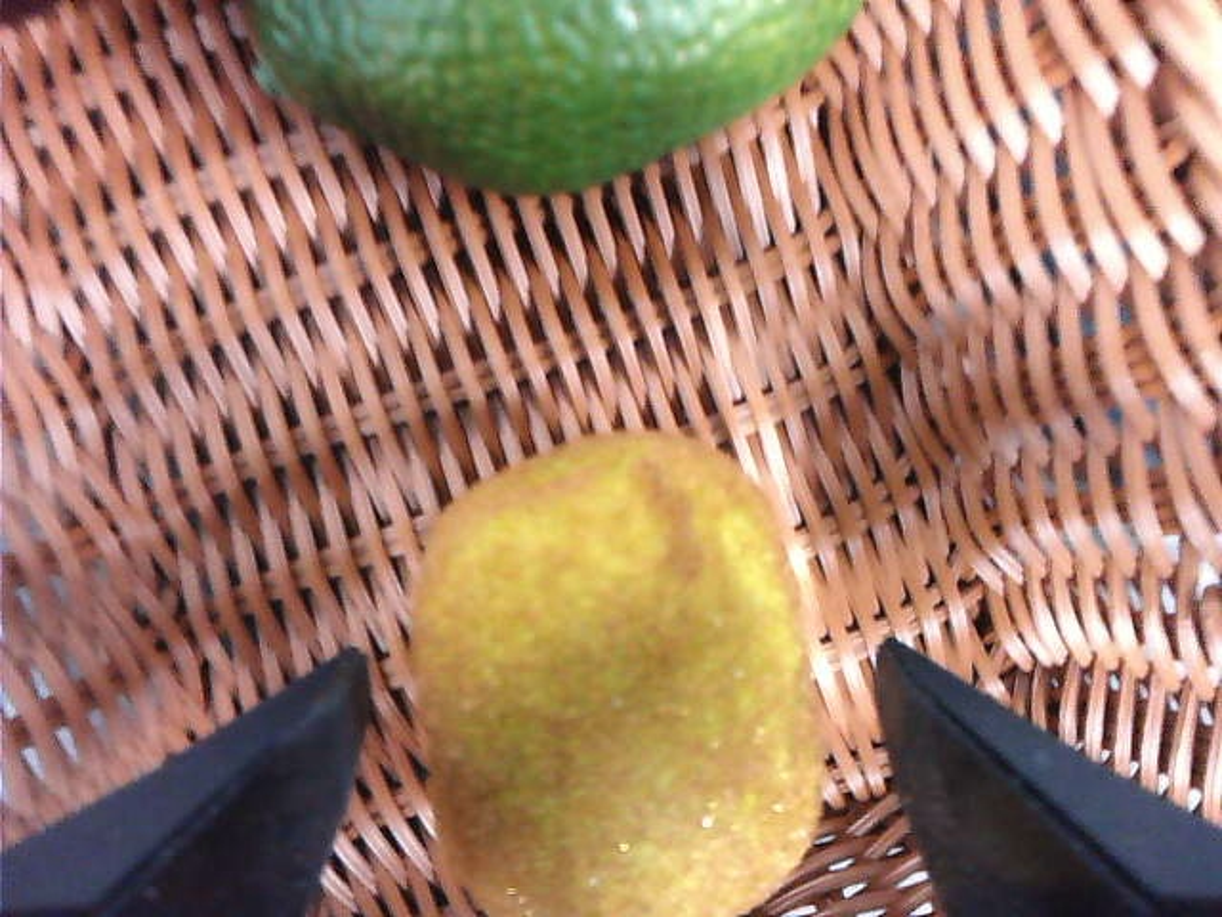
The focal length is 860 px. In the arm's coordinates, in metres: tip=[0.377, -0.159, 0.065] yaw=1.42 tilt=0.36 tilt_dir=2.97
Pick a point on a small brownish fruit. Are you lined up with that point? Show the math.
Small brownish fruit: at (621, 679)
Spot straight below the gripper: (632, 667)
Offset right in the image ≈ -0.002 m
Offset up in the image ≈ 0.005 m
Image right, in the arm's axes = (cos(yaw), sin(yaw)) = (cos(1.42), sin(1.42)) = (0.150, 0.989)
Image up, in the arm's axes = (-sin(yaw), cos(yaw)) = (-0.989, 0.150)
Move = offset right × image right + offset up × image up = -0.002 × (0.150, 0.989) + 0.005 × (-0.989, 0.150) = (-0.005, -0.001) m
Goal = tip + move = (0.377, -0.159) + (-0.005, -0.001) = (0.372, -0.160) m
Distance to move = √((-0.005)² + (-0.001)²) = 0.005 m
Lined up (within 0.02 m)? 0.005 < 0.02, so yes
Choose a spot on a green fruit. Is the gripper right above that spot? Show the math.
Green fruit: at (543, 75)
Spot straight below the gripper: (632, 667)
Offset right in the image ≈ -0.010 m
Offset up in the image ≈ 0.074 m
Image right, in the arm's axes = (cos(yaw), sin(yaw)) = (cos(1.42), sin(1.42)) = (0.150, 0.989)
Image up, in the arm's axes = (-sin(yaw), cos(yaw)) = (-0.989, 0.150)
Move = offset right × image right + offset up × image up = -0.010 × (0.150, 0.989) + 0.074 × (-0.989, 0.150) = (-0.075, 0.001) m
Goal = tip + move = (0.377, -0.159) + (-0.075, 0.001) = (0.302, -0.158) m
Distance to move = √((-0.075)² + 0.001²) = 0.075 m
Lined up (within 0.02 m)? 0.075 ≥ 0.02, so no
